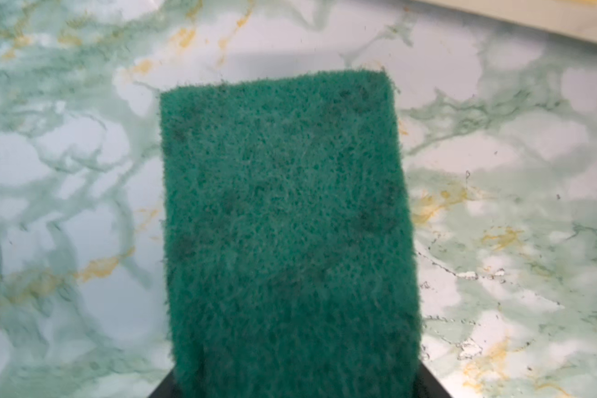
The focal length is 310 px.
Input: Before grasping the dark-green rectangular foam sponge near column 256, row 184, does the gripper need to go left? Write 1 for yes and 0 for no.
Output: 1
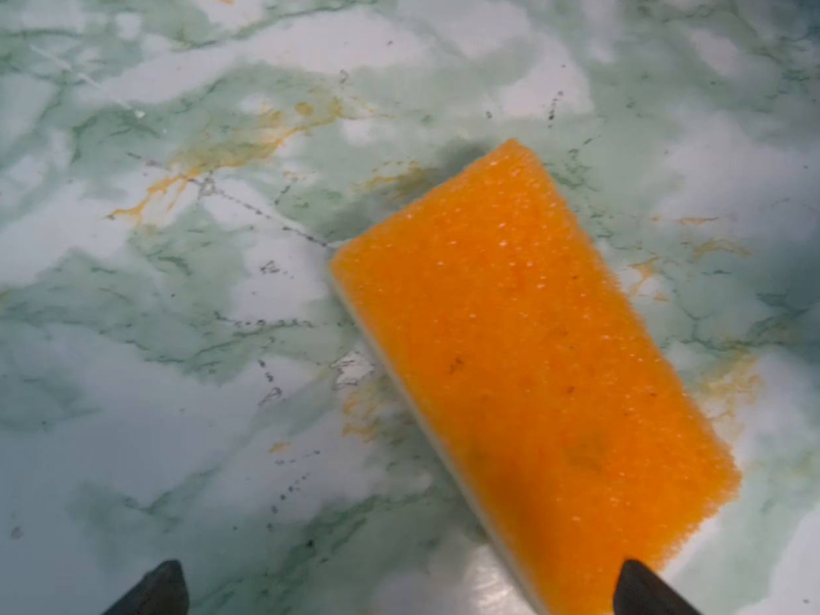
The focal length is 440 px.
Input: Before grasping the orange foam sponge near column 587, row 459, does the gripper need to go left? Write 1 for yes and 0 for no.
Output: 0
